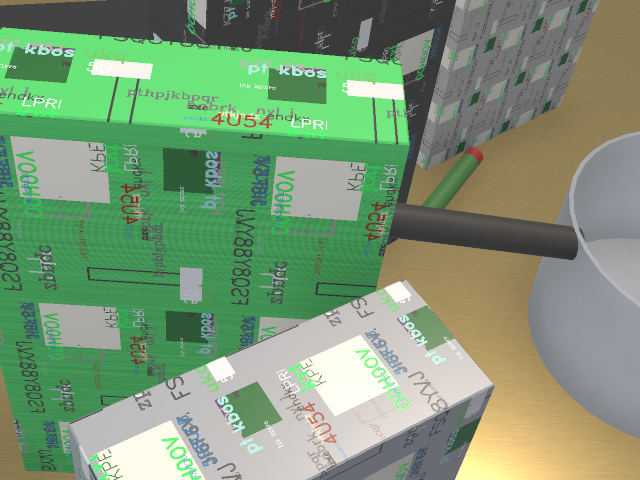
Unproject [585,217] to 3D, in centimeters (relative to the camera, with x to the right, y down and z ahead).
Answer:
(20.4, -1.7, 74.4)

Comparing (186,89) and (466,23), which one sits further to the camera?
(466,23)

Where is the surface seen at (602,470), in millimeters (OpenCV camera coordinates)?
(186, 152, 638)

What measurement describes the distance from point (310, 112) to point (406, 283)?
9.1 cm

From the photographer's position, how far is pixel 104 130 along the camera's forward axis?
0.391 meters

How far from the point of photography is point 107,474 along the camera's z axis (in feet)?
1.179

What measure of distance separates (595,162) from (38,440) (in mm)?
418

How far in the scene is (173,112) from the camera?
395 millimetres

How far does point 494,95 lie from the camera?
0.806 metres

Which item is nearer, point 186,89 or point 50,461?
point 186,89

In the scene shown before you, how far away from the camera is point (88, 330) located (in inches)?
19.26

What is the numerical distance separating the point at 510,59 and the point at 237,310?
0.405 m

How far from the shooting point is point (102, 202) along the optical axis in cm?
42.2

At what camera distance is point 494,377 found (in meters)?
0.680

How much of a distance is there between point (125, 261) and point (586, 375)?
1.137 feet

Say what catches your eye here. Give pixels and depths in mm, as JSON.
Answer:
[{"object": "marker", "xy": [454, 179], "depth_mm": 790}]

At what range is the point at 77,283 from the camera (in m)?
0.462

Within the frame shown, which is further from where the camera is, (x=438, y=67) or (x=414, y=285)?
(x=414, y=285)
